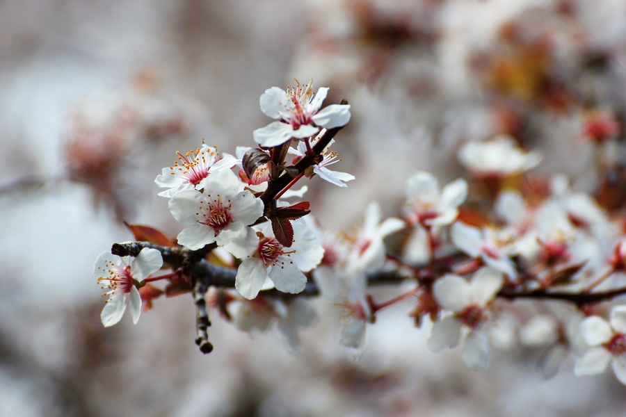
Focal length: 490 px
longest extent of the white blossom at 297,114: 22 mm
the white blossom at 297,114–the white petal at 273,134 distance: 8 mm
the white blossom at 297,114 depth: 109 mm
